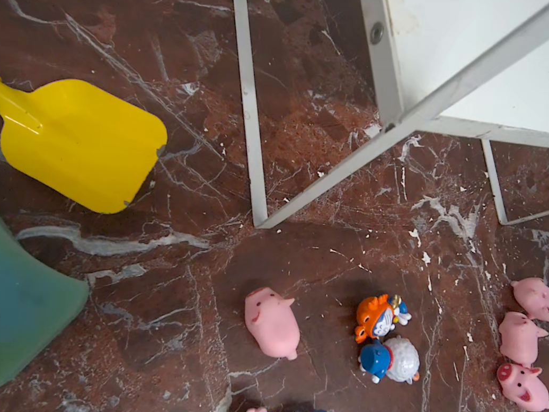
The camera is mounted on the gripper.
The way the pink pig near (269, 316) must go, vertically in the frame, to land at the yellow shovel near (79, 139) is up.
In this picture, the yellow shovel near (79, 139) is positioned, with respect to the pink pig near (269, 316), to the left.
